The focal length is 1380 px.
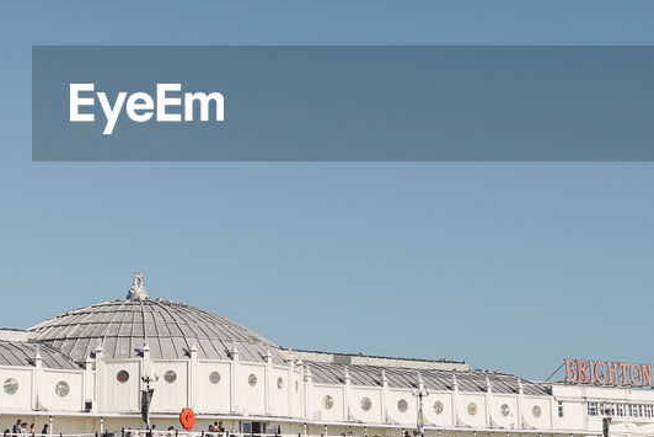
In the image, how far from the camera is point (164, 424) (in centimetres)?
7335

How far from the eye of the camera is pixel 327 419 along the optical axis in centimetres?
8113

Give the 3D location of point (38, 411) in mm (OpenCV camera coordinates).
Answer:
(-14784, 9859, 71315)

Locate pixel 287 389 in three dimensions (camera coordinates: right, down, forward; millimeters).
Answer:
(-2283, 9546, 78669)

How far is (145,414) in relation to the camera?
212ft

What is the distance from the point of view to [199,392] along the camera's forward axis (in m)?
74.6

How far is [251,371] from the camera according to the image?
3023 inches

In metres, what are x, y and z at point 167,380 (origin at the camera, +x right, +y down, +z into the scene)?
(-8.50, 8.60, 74.24)

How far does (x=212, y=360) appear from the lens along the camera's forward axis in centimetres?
7671

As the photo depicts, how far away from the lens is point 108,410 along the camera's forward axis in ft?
241

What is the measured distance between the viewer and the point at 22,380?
7146 cm

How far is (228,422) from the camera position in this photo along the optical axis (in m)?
75.1
